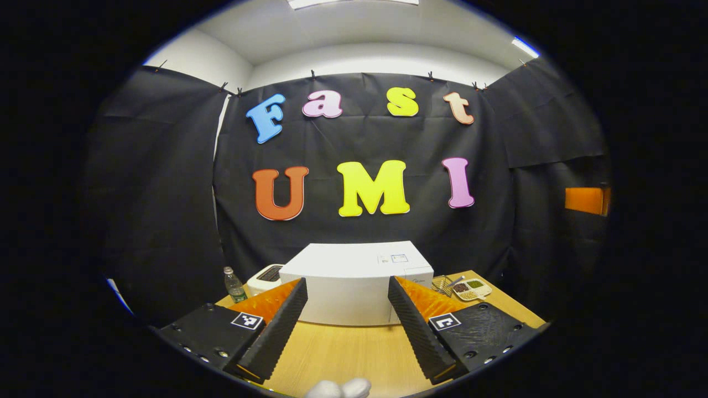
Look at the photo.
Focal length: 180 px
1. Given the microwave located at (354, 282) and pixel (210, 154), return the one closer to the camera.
the microwave located at (354, 282)
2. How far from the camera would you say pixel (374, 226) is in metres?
0.827 m
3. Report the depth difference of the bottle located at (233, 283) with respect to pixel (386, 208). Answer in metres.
-0.436 m
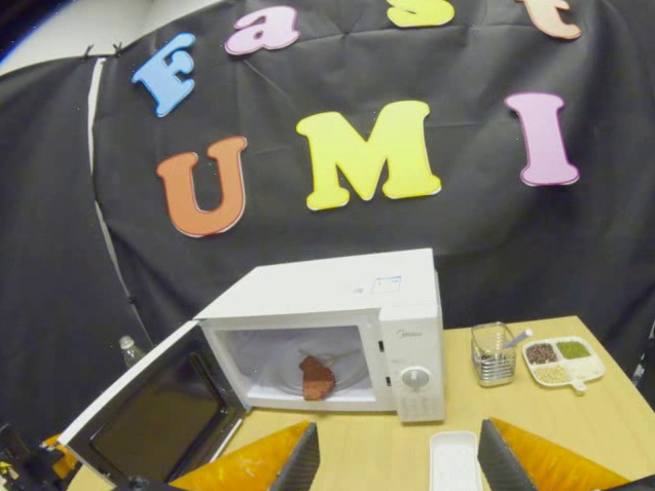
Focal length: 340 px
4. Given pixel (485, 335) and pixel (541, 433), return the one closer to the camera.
pixel (541, 433)
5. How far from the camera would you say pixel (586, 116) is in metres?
0.615 m
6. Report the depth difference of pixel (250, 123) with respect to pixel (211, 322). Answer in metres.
0.328 m
